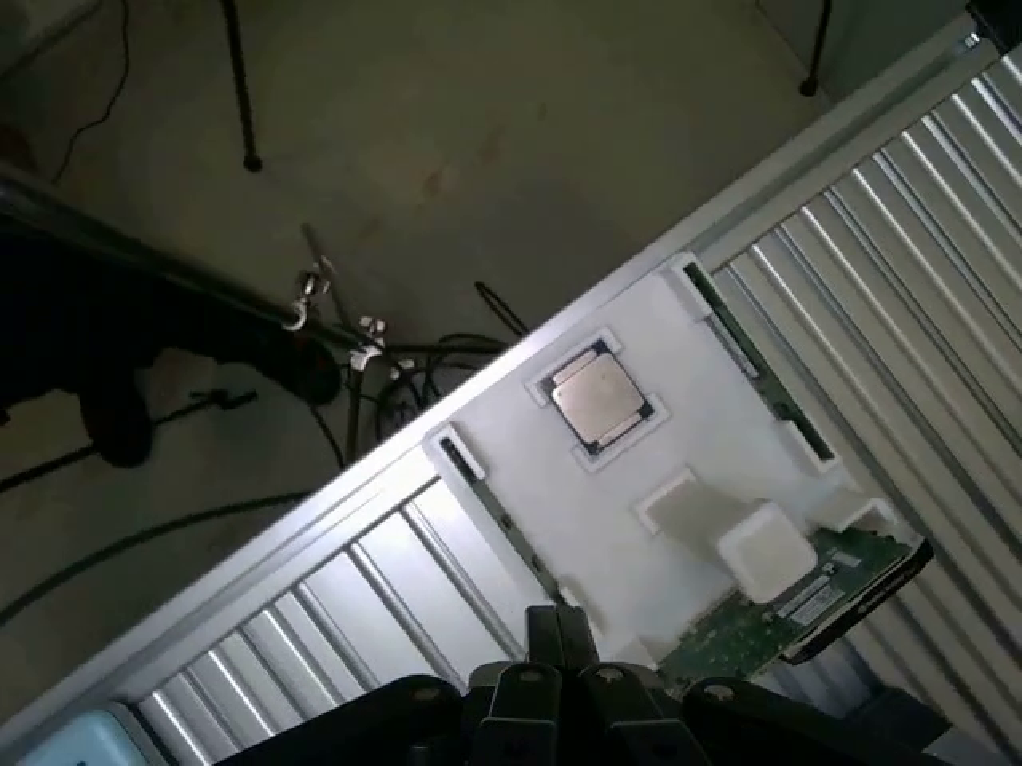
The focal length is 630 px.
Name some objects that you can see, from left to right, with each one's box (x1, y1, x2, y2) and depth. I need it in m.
1. black cable: [345, 369, 364, 460]; 0.947 m
2. black cable: [388, 340, 508, 356]; 1.185 m
3. black cable: [474, 281, 529, 337]; 1.223 m
4. white plastic block: [527, 327, 623, 407]; 0.357 m
5. white plastic block: [572, 394, 671, 474]; 0.356 m
6. white plastic block: [634, 468, 696, 535]; 0.355 m
7. green circuit board: [660, 530, 912, 691]; 0.316 m
8. white plastic block: [661, 252, 712, 321]; 0.351 m
9. white plastic block: [717, 501, 818, 603]; 0.224 m
10. white plastic block: [776, 420, 840, 476]; 0.350 m
11. black cable: [798, 0, 834, 97]; 1.260 m
12. white plastic block: [810, 487, 875, 533]; 0.345 m

